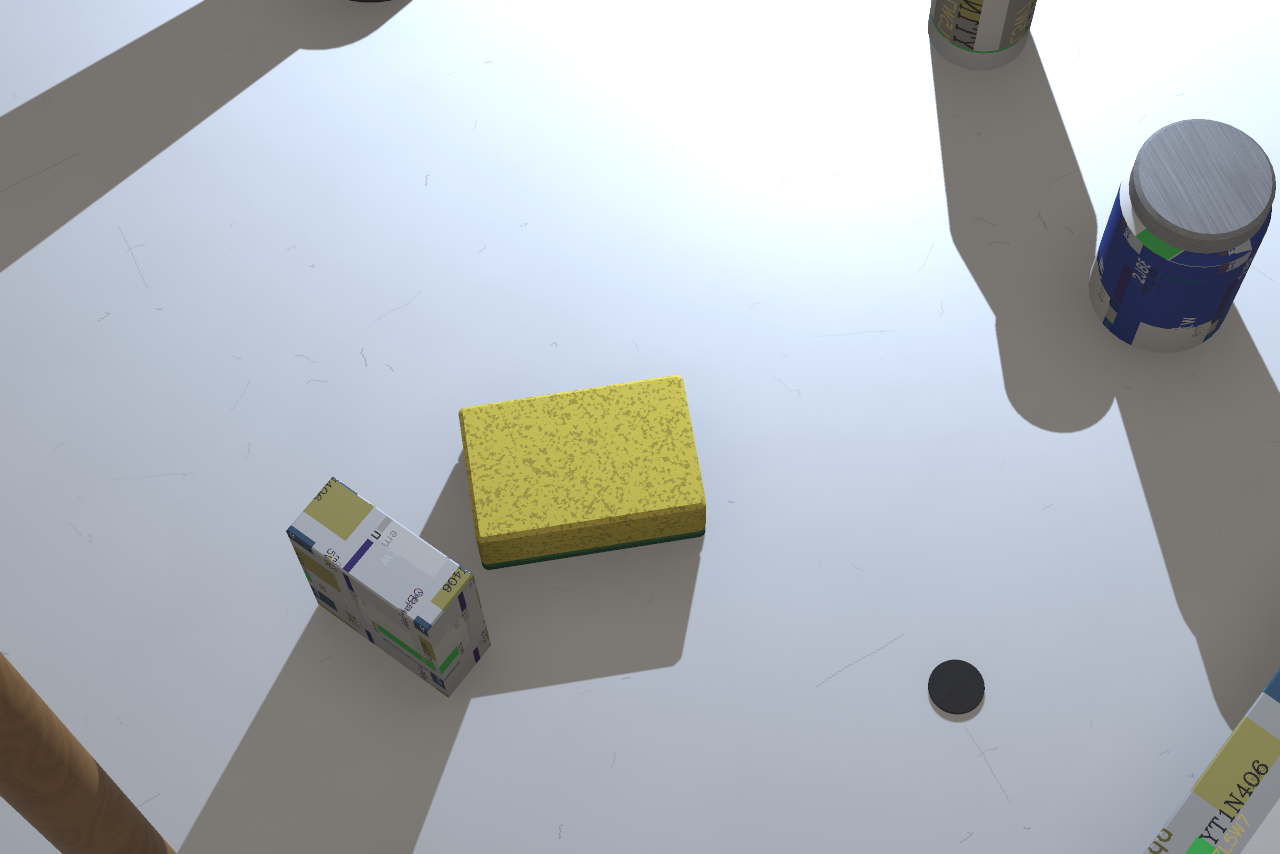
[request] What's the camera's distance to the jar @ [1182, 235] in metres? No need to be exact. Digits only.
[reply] 0.92
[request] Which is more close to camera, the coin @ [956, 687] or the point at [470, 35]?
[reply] coin @ [956, 687]
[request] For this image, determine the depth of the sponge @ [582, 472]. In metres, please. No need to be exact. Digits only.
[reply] 0.96
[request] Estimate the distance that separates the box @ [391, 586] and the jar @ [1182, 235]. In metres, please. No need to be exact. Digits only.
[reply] 0.36
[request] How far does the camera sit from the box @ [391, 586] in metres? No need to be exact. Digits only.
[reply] 0.88
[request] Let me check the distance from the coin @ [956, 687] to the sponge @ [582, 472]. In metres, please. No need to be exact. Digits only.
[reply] 0.19
